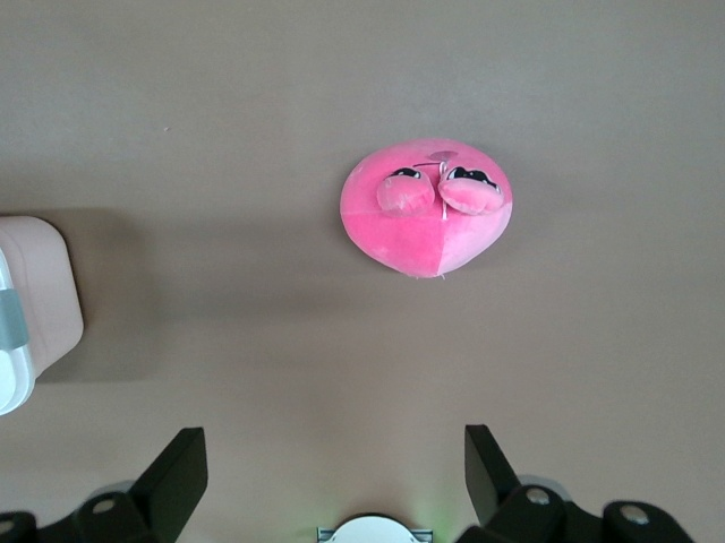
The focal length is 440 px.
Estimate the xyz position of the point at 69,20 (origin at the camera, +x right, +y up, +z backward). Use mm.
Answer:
(-356, 304, -523)

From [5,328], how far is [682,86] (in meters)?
0.81

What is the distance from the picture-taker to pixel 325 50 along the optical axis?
0.52m

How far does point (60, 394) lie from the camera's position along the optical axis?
0.67 m

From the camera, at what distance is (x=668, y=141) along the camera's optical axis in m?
0.53

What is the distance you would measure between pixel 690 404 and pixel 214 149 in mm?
744

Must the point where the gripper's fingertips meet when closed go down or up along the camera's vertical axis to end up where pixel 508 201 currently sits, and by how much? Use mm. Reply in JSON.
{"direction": "up", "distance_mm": 133}

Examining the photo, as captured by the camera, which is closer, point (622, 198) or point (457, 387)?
point (622, 198)

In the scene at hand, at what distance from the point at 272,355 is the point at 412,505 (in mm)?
331

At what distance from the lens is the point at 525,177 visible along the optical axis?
21.51 inches

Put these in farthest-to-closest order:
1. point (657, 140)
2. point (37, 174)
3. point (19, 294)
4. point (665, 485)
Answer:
point (665, 485)
point (37, 174)
point (657, 140)
point (19, 294)

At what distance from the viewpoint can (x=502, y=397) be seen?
0.63 metres

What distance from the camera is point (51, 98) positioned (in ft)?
1.80

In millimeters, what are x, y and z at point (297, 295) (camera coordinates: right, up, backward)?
(-93, -31, -604)

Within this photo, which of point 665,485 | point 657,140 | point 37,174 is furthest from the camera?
point 665,485

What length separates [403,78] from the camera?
1.715 ft

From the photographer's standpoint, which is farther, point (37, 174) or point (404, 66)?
point (37, 174)

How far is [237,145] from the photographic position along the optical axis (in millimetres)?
553

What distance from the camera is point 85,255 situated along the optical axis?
60.3 cm

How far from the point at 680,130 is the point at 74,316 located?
32.10 inches

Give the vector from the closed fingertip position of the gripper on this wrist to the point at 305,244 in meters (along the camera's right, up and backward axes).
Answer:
(-0.069, 0.098, -0.420)

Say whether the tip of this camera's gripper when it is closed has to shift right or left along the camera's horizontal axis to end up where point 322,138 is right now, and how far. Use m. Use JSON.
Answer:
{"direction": "left", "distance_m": 0.043}

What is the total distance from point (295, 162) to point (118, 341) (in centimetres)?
37.2

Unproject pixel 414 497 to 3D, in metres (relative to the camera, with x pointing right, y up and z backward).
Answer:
(0.077, -0.353, -0.686)

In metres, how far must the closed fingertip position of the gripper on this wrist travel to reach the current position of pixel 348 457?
0.56

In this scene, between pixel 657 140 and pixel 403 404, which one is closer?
pixel 657 140

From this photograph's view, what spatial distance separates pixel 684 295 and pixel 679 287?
0.047 ft
